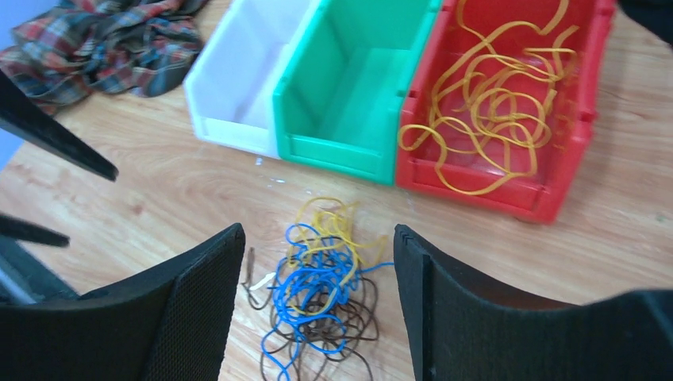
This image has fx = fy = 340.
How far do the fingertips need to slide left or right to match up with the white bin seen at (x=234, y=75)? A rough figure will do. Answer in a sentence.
Taken left-right from the claw, the white bin is located 114 millimetres to the left.
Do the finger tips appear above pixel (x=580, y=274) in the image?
Yes.
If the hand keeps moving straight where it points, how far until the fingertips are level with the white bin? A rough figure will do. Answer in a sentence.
Along where the gripper points, the separation between its tips and the white bin is 287 millimetres.
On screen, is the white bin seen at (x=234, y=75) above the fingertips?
Yes.
